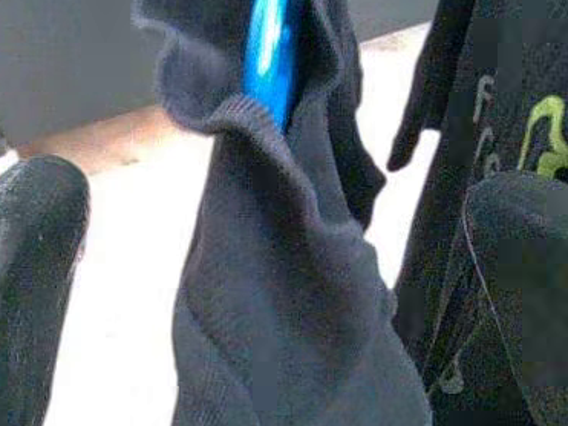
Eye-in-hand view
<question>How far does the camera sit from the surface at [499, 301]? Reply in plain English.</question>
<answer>Around 9.7 centimeters.</answer>
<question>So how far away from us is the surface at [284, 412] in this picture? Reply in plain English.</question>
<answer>Maybe 12.1 centimeters.</answer>
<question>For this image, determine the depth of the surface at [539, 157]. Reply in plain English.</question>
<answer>That's 28.2 centimeters.</answer>
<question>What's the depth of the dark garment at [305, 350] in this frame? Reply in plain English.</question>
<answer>The camera is 11.7 centimeters from the dark garment at [305, 350].</answer>
